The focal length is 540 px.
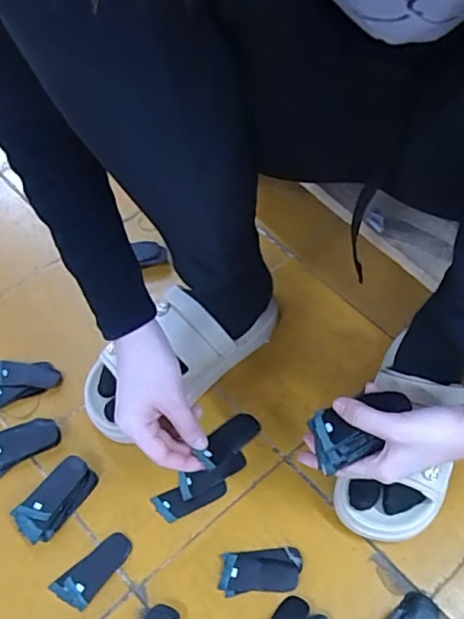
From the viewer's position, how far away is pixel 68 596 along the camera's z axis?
0.482m

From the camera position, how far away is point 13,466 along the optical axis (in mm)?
564

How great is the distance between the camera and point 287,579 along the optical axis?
1.561 feet

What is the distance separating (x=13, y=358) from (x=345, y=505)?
1.352 feet

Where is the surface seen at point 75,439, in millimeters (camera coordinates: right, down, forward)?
(-170, 144, 580)

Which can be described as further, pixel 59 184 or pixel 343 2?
pixel 59 184

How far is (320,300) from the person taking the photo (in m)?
0.671

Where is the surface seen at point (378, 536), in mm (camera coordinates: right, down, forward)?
(143, 221, 486)

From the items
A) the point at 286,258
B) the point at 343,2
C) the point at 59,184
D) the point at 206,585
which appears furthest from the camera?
the point at 286,258

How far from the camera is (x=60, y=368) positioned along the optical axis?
24.86 inches

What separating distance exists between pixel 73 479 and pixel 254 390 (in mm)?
215

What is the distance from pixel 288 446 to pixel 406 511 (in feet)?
0.464

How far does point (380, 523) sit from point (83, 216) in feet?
1.229

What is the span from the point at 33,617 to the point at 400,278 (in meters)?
0.554

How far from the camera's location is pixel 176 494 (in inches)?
21.12

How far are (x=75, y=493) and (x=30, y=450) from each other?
7.7 cm

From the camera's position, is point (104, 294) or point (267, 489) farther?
point (267, 489)

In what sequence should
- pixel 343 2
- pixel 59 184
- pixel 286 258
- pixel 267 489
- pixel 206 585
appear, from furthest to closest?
pixel 286 258 → pixel 267 489 → pixel 206 585 → pixel 59 184 → pixel 343 2

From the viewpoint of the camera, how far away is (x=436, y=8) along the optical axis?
1.023ft

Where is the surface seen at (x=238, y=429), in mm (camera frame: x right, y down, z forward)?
(6, 111, 482)

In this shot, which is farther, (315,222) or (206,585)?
(315,222)

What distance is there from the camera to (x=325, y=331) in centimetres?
64.8

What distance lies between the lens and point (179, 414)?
17.59 inches
